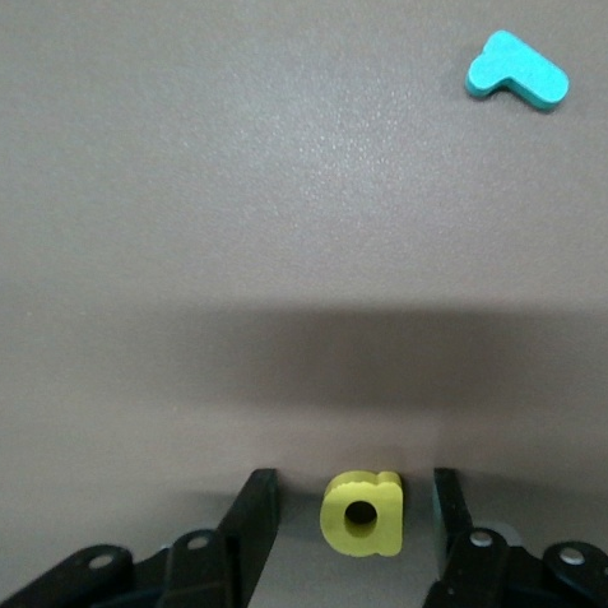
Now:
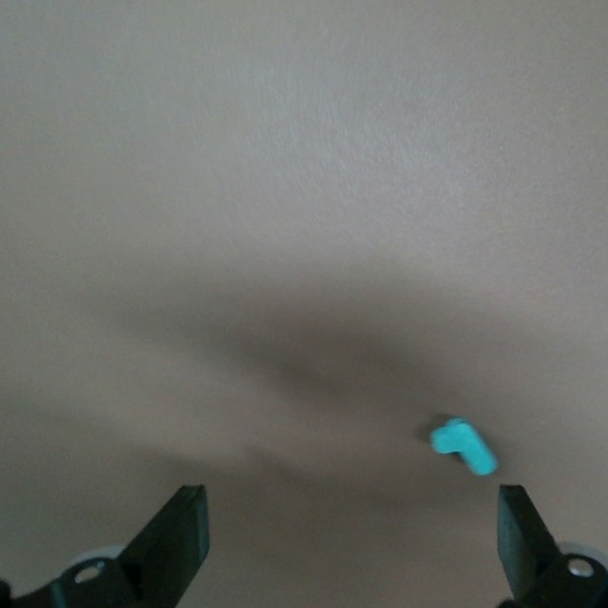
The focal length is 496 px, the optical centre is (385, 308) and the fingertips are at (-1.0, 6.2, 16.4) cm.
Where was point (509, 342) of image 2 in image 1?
out of view
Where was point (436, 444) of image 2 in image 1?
[474, 81]
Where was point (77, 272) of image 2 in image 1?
out of view
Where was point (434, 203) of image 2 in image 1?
out of view
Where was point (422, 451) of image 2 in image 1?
[460, 114]
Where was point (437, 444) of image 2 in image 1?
[475, 80]
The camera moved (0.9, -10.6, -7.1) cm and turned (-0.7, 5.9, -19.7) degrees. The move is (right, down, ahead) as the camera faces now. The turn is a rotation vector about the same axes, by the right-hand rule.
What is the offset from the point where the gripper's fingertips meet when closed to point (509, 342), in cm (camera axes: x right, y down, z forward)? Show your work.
Same point in image 1: out of view, so can't triangulate
Depth by eye ≈ 20.1 cm
Right of the camera = (x − centre x) × depth / focal length = (509 − 385) × 20.1 / 496 = 5.0 cm
Down from the camera = (y − centre y) × depth / focal length = (342 − 308) × 20.1 / 496 = 1.4 cm
Offset = (right, down, depth) − fingertips = (5.0, 1.4, 20.1) − (-1.0, 6.2, 16.4) = (6.0, -4.8, 3.7) cm
Would the fingertips close on that exact spot? no
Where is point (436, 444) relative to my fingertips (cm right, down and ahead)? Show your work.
Same point in image 1: (474, 81)
Lens distortion: small
With the camera's turn undone = (474, 81) rotated by (0.7, -5.9, 19.7) degrees = (494, 113)
Parallax in y = 113 − 444 = -331 px
Pixels from centre = 113 − 308 = -195 px
Depth = (focal length × move down − pixels from centre × move ahead) / parallax = (496 × (-10.6) − (-195) × (-7.1)) / (-331) = (-5257.6 − 1384.5) / (-331) = -6642.1 / (-331) = 20.1 cm
Right of the camera = (x − centre x) × depth / focal length = (436 − 385) × 20.1 / 496 = 2.1 cm
Down from the camera = (y − centre y) × depth / focal length = (444 − 308) × 20.1 / 496 = 5.5 cm
Offset = (right, down, depth) − fingertips = (2.1, 5.5, 20.1) − (-1.0, 6.2, 16.4) = (3.1, -0.7, 3.7) cm
Would the fingertips close on that exact spot? no
